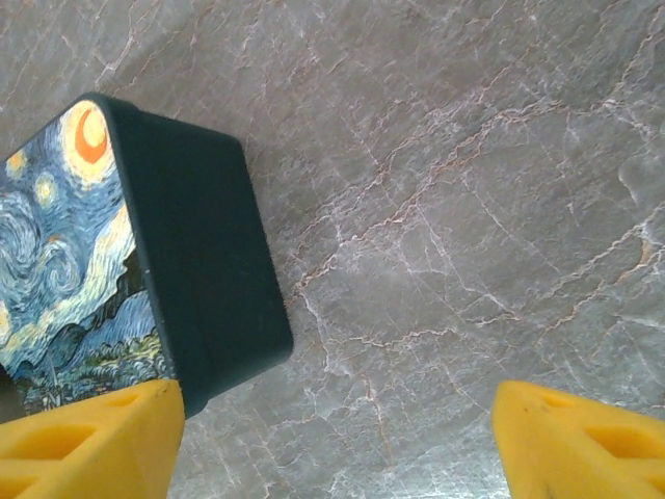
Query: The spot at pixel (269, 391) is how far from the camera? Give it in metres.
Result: about 0.21 m
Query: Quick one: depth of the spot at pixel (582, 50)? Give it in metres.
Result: about 0.14 m
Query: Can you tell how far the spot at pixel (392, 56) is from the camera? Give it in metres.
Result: about 0.17 m
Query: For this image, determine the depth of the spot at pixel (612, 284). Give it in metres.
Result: about 0.14 m
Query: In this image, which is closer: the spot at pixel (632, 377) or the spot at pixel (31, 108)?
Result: the spot at pixel (632, 377)
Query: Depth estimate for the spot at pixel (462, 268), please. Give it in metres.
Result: about 0.16 m
